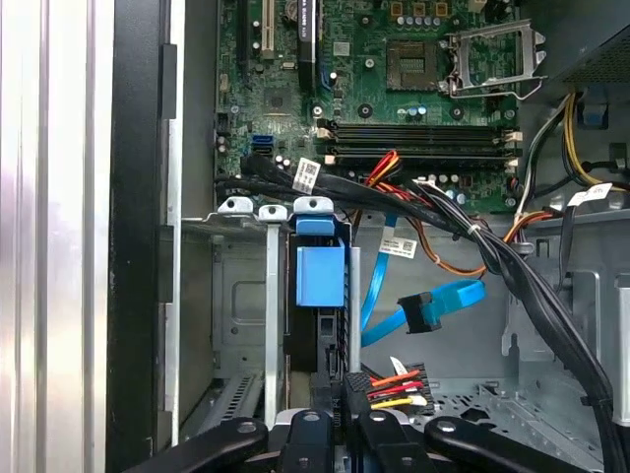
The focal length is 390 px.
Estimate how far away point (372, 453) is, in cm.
9.4
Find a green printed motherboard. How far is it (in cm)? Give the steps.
Position in the image: (377, 69)
Edges: (218, 106), (516, 106)
Size in the image = 516 - 218 = 298 px
True size: about 24.3 cm
Depth = focal length * true size / size in the image = 390 * 24.3 / 298 = 31.8 cm
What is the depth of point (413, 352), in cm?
32.8
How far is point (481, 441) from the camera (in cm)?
10.0
